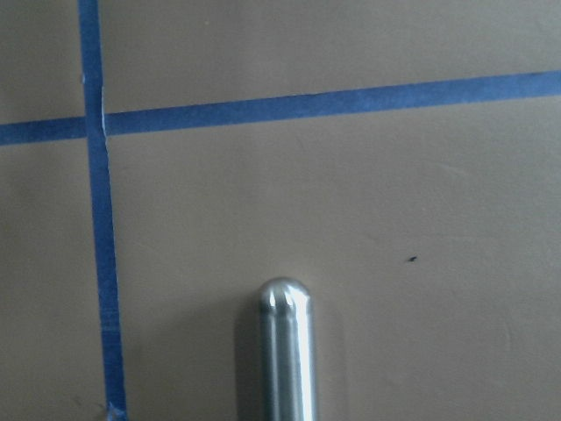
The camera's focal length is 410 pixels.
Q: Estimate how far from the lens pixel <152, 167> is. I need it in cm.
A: Maybe 18.5 centimeters.
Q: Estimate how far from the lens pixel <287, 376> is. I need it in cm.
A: About 17.5 centimeters from the camera.
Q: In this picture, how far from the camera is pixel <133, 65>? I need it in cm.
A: That's 18.4 centimeters.
